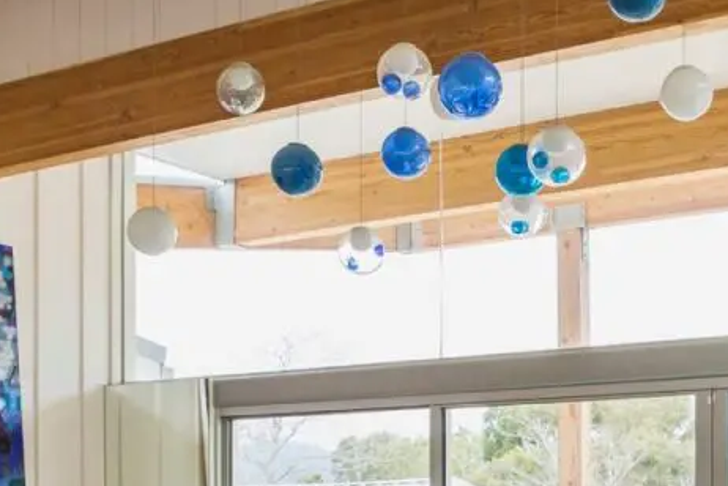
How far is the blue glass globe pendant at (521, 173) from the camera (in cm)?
498.8
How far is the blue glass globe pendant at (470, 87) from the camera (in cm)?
457.8
